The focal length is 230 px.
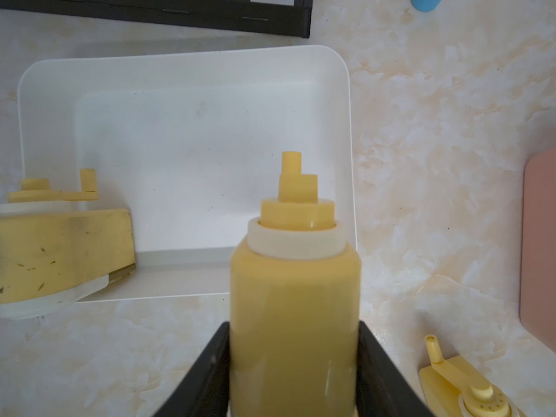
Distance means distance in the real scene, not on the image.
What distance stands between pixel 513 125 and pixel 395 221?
146 millimetres

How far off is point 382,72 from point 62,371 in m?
0.42

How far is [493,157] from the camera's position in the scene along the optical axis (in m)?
0.21

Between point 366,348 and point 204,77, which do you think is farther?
point 204,77

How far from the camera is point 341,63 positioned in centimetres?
18.4

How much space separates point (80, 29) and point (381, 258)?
36.1cm

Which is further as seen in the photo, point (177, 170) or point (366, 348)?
point (177, 170)

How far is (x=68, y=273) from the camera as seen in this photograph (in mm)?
171

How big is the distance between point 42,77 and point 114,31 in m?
0.08

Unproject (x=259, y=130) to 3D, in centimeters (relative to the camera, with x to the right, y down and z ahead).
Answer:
(-1.8, -7.0, 22.6)

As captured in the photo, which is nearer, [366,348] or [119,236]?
[366,348]

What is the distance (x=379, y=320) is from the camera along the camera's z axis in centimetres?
22.8

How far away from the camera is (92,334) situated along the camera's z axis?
248 millimetres

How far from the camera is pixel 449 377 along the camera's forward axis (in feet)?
0.62

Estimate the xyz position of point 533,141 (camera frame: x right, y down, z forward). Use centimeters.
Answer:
(25.2, -6.2, 21.1)

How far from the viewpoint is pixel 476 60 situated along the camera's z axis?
0.21 metres

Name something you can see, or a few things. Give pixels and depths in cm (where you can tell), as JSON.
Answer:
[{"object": "white box", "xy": [187, 61], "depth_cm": 19.9}, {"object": "yellow sharpener", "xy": [293, 289]}]

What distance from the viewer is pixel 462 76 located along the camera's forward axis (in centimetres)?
21.4
